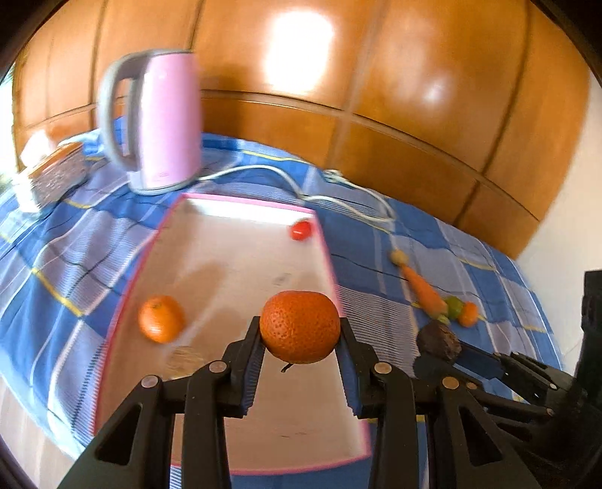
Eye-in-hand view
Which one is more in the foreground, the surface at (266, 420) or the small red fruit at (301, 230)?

The surface at (266, 420) is nearer.

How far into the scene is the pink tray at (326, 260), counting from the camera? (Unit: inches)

The depth is 9.7 inches.

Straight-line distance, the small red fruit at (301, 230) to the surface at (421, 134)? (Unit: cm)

Just about 37.9 centimeters.

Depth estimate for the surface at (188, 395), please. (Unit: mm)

The camera is 60 millimeters from the surface at (188, 395).

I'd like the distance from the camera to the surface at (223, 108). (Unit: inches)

The depth is 16.2 inches.

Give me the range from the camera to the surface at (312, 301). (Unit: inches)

Around 4.2 inches.

